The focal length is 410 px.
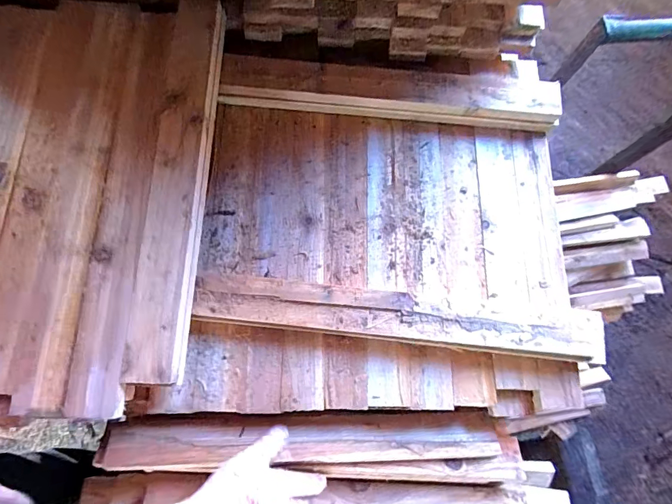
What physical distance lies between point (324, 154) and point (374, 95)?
4.15 inches

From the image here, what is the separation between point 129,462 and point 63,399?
124 mm

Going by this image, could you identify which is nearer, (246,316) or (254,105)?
(246,316)

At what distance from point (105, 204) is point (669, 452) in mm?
2195

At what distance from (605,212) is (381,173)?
3.190ft

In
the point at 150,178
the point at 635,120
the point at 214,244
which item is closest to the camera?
the point at 150,178

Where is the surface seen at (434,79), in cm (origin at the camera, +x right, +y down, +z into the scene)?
(13.6, -23.7, 55.9)

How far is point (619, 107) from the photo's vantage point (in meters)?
2.206

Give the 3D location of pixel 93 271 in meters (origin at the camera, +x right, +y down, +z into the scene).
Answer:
(-0.263, 0.022, 0.442)

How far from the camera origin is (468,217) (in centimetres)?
55.3

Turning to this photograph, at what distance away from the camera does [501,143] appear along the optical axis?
22.87 inches

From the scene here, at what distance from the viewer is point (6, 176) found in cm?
46.8

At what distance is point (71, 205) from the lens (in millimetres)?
463

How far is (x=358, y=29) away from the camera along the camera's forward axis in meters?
0.575

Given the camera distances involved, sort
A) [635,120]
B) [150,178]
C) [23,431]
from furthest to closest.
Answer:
[635,120] → [23,431] → [150,178]

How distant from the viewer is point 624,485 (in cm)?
163.1

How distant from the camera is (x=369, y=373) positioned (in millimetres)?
491

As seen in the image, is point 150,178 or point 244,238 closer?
point 150,178

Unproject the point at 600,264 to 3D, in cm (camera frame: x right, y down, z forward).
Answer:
(78.8, 3.8, 121.4)

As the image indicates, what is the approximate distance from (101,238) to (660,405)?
7.045 feet

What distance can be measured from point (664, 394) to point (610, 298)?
855mm

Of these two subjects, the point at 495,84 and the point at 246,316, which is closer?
the point at 246,316

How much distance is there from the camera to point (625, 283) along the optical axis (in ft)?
4.126
